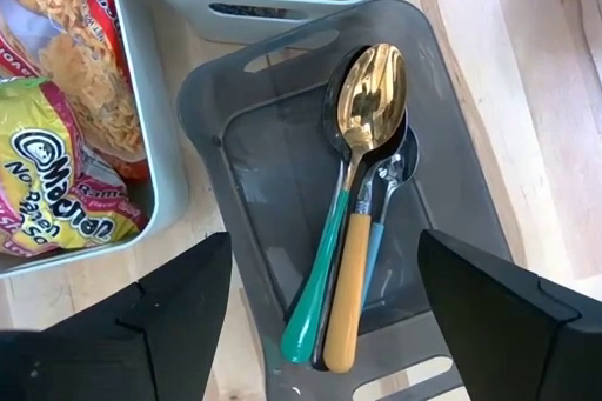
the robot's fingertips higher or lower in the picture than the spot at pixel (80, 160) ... lower
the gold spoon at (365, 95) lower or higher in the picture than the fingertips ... higher
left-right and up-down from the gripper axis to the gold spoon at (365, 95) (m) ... 0.030 right / 0.027 up
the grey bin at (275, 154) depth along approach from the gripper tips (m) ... 0.170
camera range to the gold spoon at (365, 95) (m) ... 0.230
